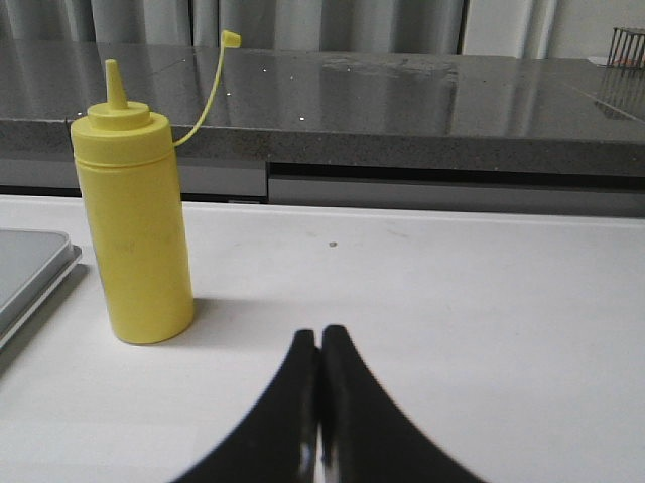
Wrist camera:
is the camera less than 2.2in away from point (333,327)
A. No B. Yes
A. No
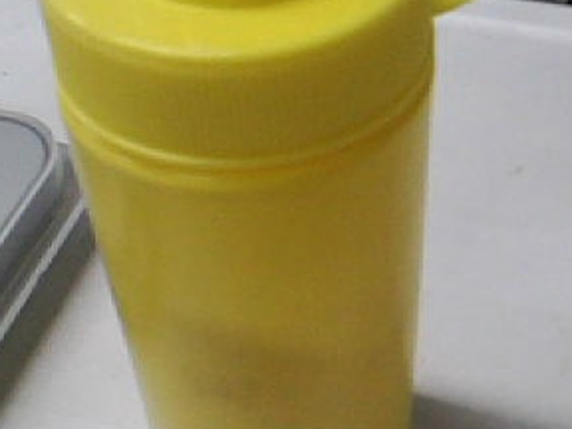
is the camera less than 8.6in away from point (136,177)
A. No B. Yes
B. Yes
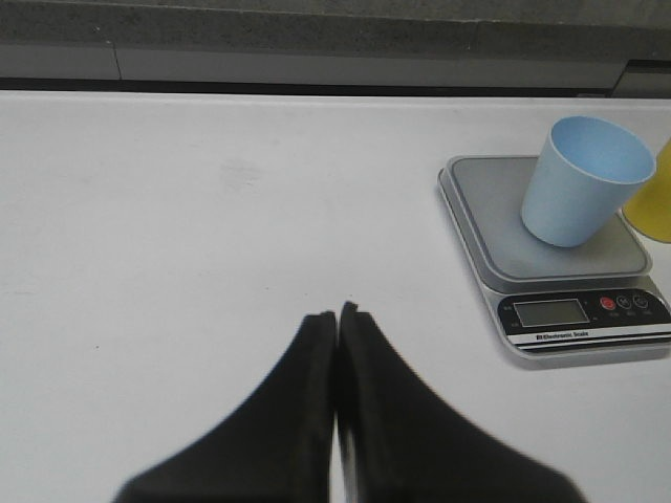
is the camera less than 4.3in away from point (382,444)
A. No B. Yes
B. Yes
